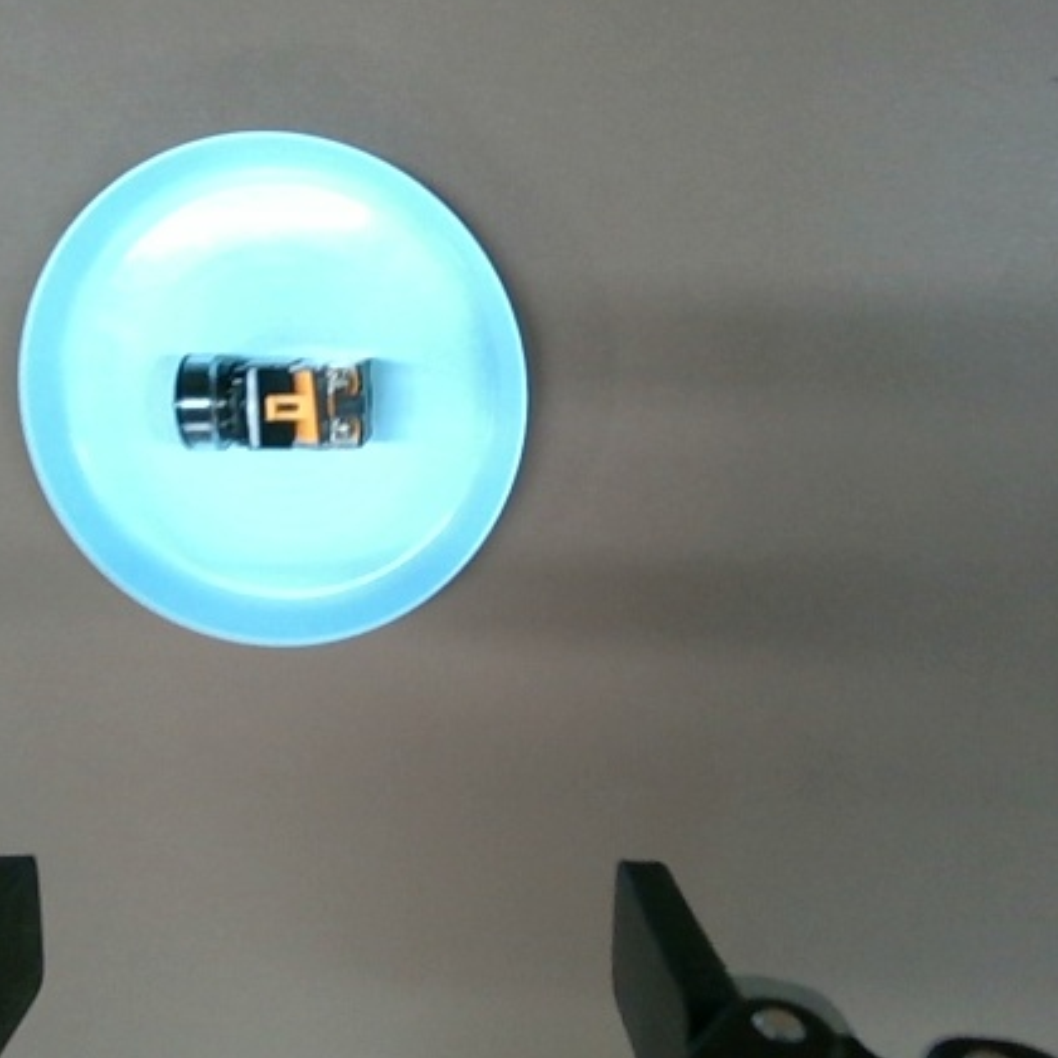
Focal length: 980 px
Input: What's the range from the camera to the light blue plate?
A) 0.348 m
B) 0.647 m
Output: A
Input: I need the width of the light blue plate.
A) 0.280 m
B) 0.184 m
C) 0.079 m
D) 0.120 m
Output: B
